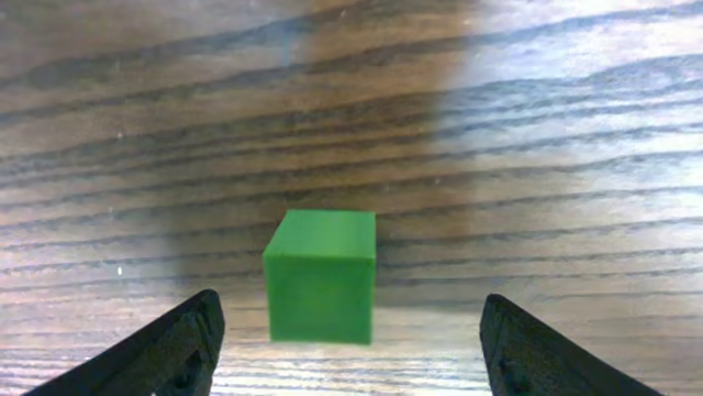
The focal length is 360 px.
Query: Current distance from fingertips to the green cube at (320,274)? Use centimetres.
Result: roughly 2.2 cm
